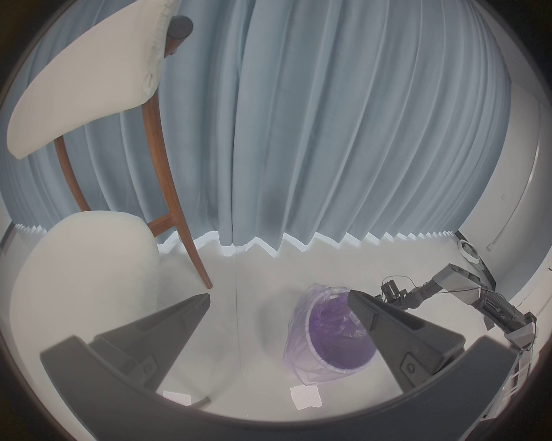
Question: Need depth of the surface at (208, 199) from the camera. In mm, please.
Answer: Roughly 618mm from the viewpoint.

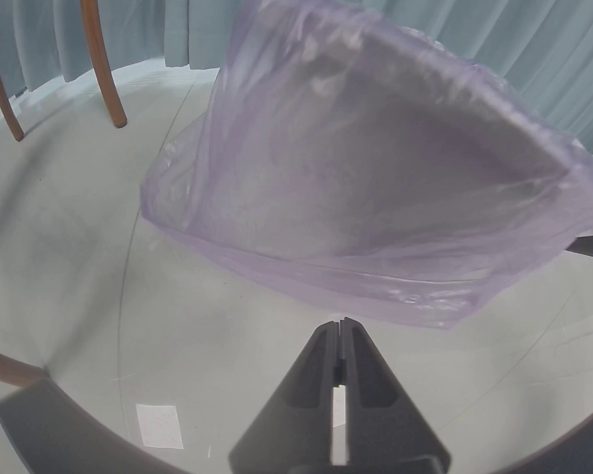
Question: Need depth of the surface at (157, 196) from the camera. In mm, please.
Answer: Roughly 270mm from the viewpoint.

